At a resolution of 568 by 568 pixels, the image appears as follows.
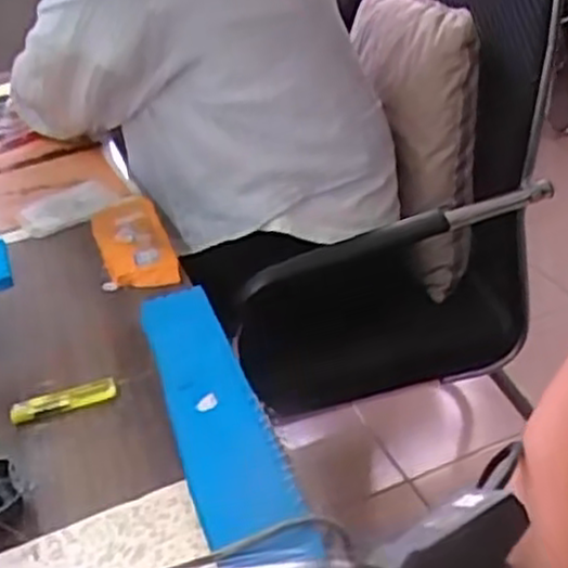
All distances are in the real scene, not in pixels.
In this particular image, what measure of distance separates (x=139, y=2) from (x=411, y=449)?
1.164 m

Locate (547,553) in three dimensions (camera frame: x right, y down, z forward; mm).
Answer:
(119, 122, 369)

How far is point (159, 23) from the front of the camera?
90.5 centimetres

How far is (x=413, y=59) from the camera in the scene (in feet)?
3.606

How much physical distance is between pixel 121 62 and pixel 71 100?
4.49 inches

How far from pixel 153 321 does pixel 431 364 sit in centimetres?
49.2

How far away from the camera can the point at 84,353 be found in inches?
28.24

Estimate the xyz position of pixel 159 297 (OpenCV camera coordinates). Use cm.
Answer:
(-10.8, 1.2, 74.9)

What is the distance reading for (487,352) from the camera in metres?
1.114

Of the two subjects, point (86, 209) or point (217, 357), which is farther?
point (86, 209)

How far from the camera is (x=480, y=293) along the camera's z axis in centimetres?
109.2

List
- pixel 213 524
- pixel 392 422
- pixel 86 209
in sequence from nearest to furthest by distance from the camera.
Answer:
pixel 213 524, pixel 86 209, pixel 392 422

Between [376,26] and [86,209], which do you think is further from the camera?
[376,26]

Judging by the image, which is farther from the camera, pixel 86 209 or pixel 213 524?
pixel 86 209

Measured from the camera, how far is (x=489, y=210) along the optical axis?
3.213 ft

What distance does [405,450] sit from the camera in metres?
1.750

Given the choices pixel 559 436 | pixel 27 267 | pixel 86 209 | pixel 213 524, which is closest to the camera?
pixel 559 436

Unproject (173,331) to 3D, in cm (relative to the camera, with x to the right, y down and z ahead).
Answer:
(-8.9, 3.8, 69.4)

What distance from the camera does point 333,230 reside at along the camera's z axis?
1.050m

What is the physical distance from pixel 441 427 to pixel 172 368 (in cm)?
119.8

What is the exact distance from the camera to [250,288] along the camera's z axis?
3.136 ft

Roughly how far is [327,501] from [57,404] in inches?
32.41

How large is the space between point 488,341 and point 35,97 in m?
0.652
